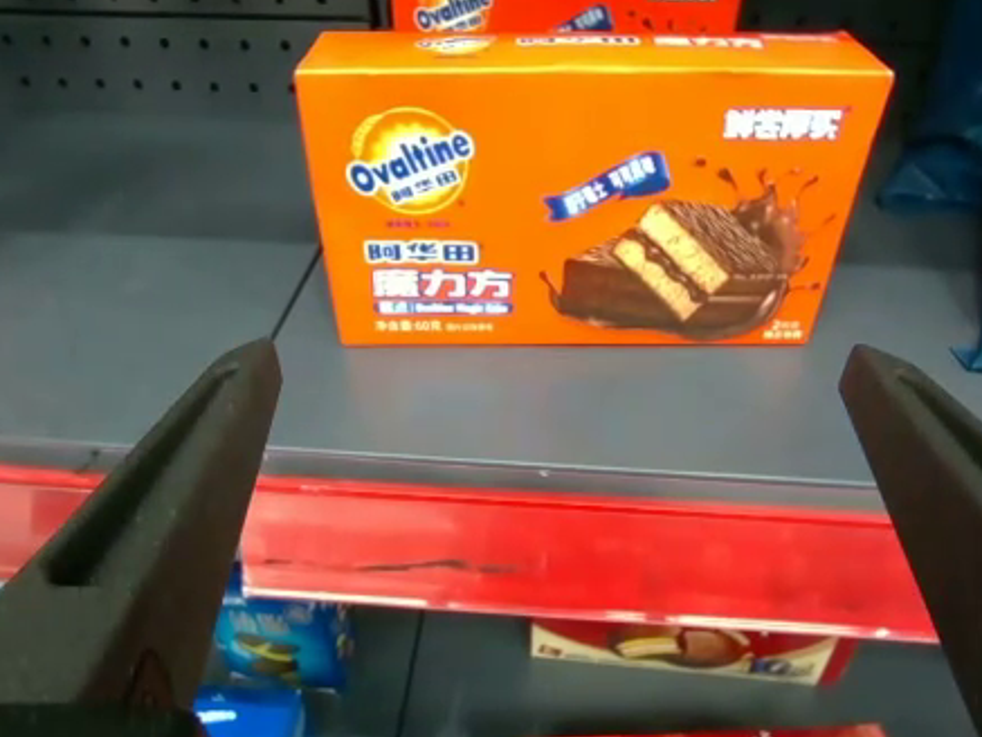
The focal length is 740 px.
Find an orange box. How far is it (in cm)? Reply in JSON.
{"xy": [585, 187], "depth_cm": 24.0}
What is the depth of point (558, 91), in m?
0.221
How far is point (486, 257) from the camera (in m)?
0.256
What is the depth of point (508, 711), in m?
0.599
